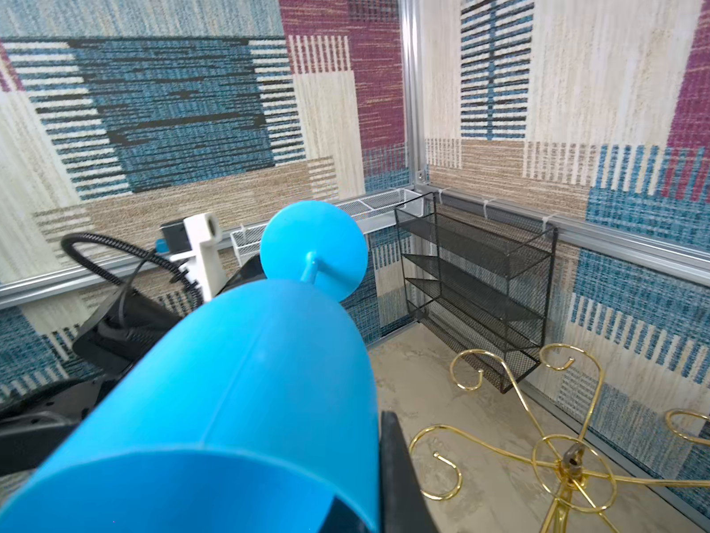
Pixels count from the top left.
foreground pick, pixel (33, 439) vs pixel (439, 51) = pixel (33, 439)
front-most of pixel (405, 179), pixel (636, 153) = pixel (636, 153)
pixel (175, 166) observed depth = 58 cm
